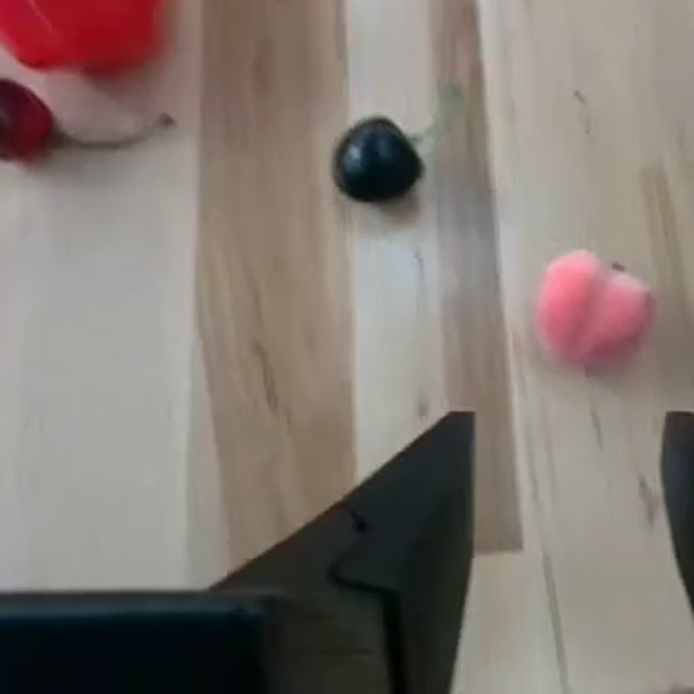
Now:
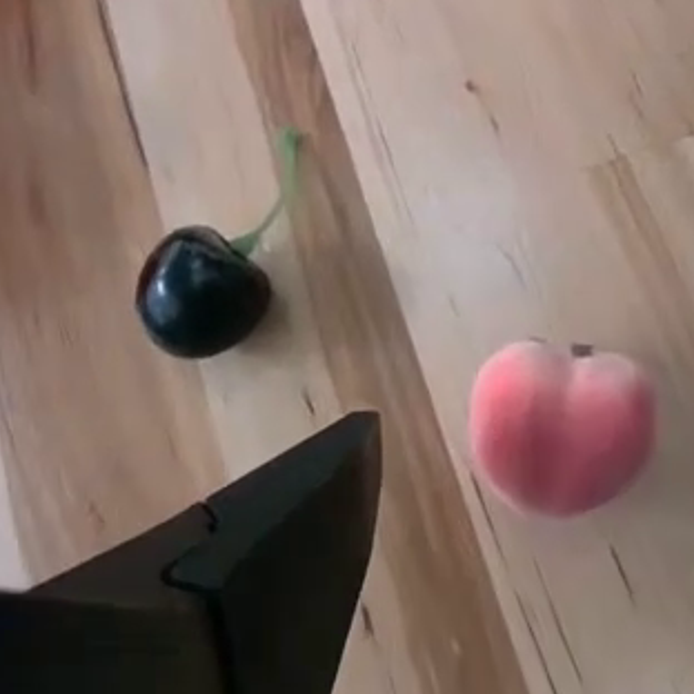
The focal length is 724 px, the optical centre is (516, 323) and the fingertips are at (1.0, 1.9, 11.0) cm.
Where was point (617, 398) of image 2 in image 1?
[635, 303]
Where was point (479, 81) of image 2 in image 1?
[583, 93]
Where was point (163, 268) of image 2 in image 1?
[359, 138]
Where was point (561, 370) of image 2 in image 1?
[604, 276]
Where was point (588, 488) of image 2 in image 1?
[596, 360]
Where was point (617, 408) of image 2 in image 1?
[633, 310]
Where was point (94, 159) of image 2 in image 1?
[308, 55]
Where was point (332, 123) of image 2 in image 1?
[480, 87]
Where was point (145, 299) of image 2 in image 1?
[342, 154]
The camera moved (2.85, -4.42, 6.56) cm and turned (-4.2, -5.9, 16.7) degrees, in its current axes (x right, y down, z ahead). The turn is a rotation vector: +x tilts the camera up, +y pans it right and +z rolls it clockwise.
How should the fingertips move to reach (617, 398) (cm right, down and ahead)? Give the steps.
Match in image 1: (635, 303)
Lens distortion: small
Corrected for the turn = (635, 303) rotated by (4.2, 5.9, -16.7) degrees = (694, 204)
Shift in y = 204 - 398 = -194 px
Pixels from centre = 204 - 323 = -119 px
Depth = (focal length · move down - pixels from centre · move ahead) / shift = (724 · (-4.42) - (-119) · 6.56) / (-194) = (-3200.08 - (-780.64)) / (-194) = -2419.44 / (-194) = 12.5 cm
Right of the camera = (x - centre x) · depth / focal length = (617 - 516) · 12.5 / 724 = 1.7 cm
Down from the camera = (y - centre y) · depth / focal length = (398 - 323) · 12.5 / 724 = 1.3 cm
From the fingertips = (right, down, depth) - fingertips = (1.7, 1.3, 12.5) - (1.0, 1.9, 11.0) = (0.7, -0.6, 1.5) cm
Would the fingertips close on that exact spot? no
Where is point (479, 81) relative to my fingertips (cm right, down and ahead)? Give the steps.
Match in image 1: (583, 93)
Lens distortion: small
Corrected for the turn = (583, 93) rotated by (4.2, 5.9, -16.7) degrees = (581, 10)
Shift in x = 581 - 479 = 102 px
Pixels from centre = 581 - 516 = 65 px
Depth = (focal length · move right - pixels from centre · move ahead) / shift = (724 · 2.85 - 65 · 6.56) / 102 = (2063.4 - 426.4) / 102 = 1637 / 102 = 16.0 cm
Right of the camera = (x - centre x) · depth / focal length = (479 - 516) · 16.0 / 724 = -0.8 cm
Down from the camera = (y - centre y) · depth / focal length = (81 - 323) · 16.0 / 724 = -5.3 cm
From the fingertips = (right, down, depth) - fingertips = (-0.8, -5.3, 16.0) - (1.0, 1.9, 11.0) = (-1.8, -7.2, 5.0) cm
Would the fingertips close on that exact spot? no
